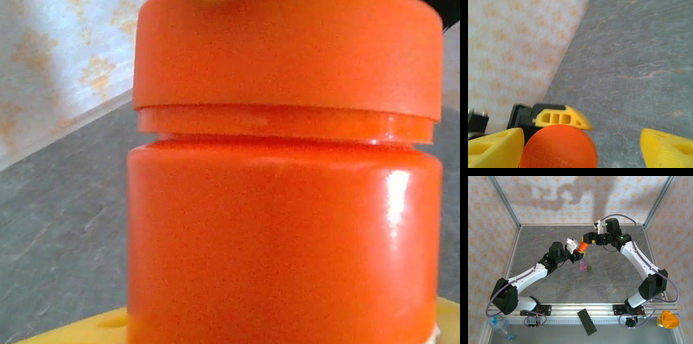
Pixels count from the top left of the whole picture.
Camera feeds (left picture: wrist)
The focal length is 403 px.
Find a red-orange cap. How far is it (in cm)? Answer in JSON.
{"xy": [288, 43], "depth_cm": 5.0}
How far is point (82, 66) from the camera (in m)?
0.553
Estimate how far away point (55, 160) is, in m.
0.488
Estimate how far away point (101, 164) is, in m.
0.484
